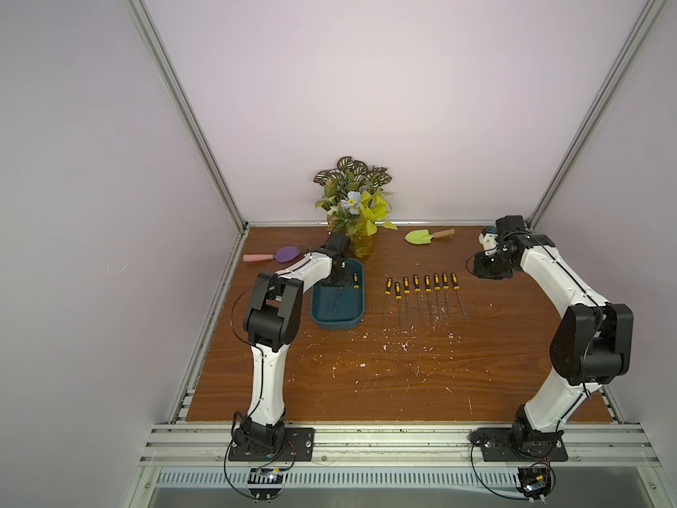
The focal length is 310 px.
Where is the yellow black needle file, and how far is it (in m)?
(390, 280), 1.051 m
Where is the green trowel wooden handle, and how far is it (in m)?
(422, 236), 1.190 m
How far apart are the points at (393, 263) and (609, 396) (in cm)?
74.1
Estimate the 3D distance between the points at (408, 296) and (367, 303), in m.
0.138
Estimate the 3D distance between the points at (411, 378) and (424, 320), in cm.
18.5
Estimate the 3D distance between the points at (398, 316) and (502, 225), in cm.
41.8
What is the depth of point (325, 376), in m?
0.862
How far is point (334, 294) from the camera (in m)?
1.021
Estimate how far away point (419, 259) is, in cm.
113.5
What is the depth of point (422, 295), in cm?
103.0
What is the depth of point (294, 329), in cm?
60.2
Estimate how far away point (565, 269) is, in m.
0.574
